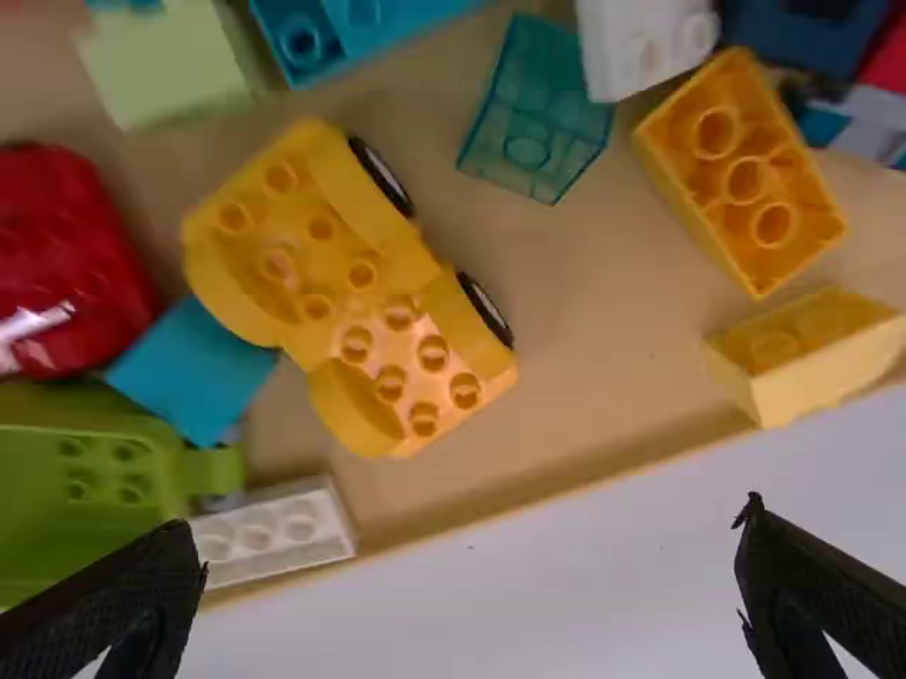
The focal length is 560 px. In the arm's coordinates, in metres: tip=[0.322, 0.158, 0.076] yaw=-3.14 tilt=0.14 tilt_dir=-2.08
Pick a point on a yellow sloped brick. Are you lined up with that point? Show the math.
Yellow sloped brick: pixel (807, 352)
Spot straight below the gripper: (449, 376)
Offset right in the image ≈ 0.107 m
Offset up in the image ≈ 0.007 m
Image right, in the arm's axes = (cos(yaw), sin(yaw)) = (cos(-3.14), sin(-3.14)) = (-1.000, -0.002)
Image up, in the arm's axes = (-sin(yaw), cos(yaw)) = (0.002, -1.000)
Move = offset right × image right + offset up × image up = 0.107 × (-1.000, -0.002) + 0.007 × (0.002, -1.000) = (-0.107, -0.007) m
Goal = tip + move = (0.322, 0.158) + (-0.107, -0.007) = (0.215, 0.151) m
Distance to move = √((-0.107)² + (-0.007)²) = 0.107 m
Lined up (within 0.02 m)? 0.107 ≥ 0.02, so no
